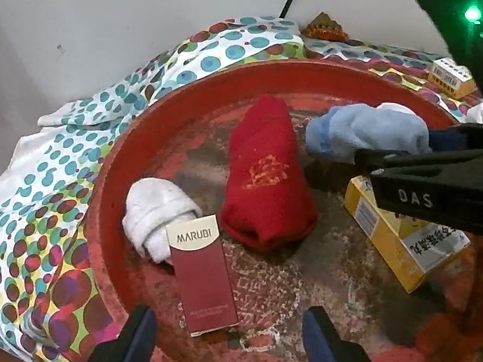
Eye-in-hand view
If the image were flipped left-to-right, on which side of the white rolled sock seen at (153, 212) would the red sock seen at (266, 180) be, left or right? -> left
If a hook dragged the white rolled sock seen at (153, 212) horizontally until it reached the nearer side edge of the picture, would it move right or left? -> left
